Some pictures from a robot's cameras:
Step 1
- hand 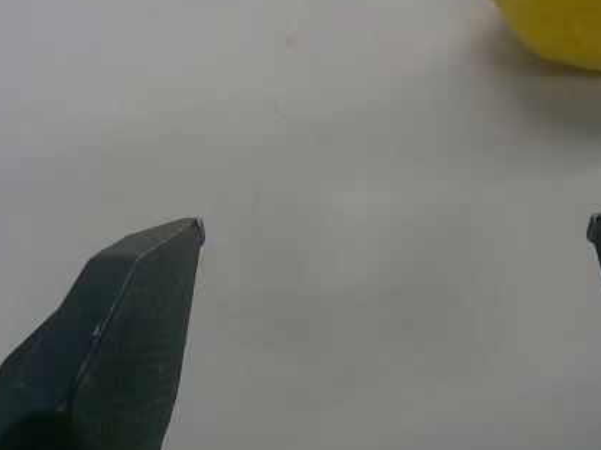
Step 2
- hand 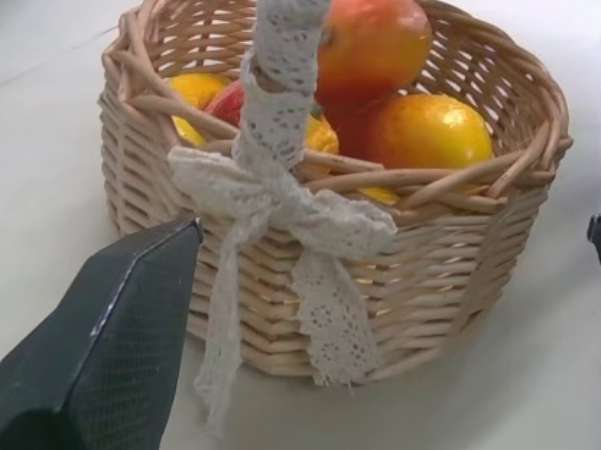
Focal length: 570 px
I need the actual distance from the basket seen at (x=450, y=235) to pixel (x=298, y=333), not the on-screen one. 62 millimetres
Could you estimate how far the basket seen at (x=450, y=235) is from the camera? 176 millimetres
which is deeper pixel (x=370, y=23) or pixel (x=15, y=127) Pixel (x=15, y=127)
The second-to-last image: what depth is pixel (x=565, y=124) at 138 millimetres
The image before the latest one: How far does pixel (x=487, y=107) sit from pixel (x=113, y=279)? 114 millimetres
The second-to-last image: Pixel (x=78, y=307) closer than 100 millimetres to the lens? Yes
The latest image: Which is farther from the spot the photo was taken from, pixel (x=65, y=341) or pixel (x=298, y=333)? Pixel (x=298, y=333)
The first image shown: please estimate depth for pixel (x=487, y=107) 150 millimetres
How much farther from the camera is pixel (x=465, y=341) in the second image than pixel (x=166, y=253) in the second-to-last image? 162 millimetres
